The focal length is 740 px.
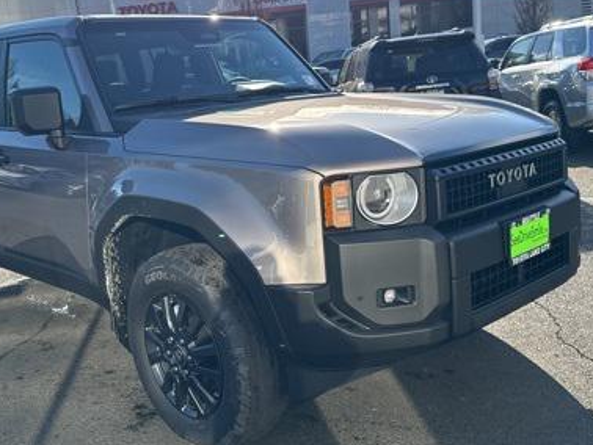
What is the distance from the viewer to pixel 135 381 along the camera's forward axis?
4133mm

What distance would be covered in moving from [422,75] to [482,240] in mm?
6720

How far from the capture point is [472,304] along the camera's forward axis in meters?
3.01

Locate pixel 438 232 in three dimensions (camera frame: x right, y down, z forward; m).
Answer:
(0.54, 0.04, 2.87)

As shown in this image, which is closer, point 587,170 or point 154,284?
point 154,284

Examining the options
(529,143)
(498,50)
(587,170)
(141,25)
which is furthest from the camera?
(498,50)

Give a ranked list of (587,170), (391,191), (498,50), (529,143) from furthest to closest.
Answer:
1. (498,50)
2. (587,170)
3. (529,143)
4. (391,191)

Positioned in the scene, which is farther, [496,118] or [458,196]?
[496,118]

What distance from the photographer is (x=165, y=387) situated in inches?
138

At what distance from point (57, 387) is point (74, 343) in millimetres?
652

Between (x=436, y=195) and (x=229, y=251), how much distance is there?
0.84 metres

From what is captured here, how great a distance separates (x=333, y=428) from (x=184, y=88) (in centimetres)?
192

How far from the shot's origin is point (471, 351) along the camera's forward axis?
4268 millimetres

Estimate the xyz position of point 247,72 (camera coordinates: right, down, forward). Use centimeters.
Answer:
(-29, -89, 434)

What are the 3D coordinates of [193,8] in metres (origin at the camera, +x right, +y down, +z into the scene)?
(-4.54, -9.47, 31.90)

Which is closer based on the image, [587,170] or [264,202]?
[264,202]

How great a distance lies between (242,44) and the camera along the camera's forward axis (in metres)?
4.52

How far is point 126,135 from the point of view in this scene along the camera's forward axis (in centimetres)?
352

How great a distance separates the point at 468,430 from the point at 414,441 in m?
0.26

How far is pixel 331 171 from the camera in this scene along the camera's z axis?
9.06ft

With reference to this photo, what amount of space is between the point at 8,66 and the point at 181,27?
109 cm

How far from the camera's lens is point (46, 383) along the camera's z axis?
416cm

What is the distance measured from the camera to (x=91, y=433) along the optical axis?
3576 mm
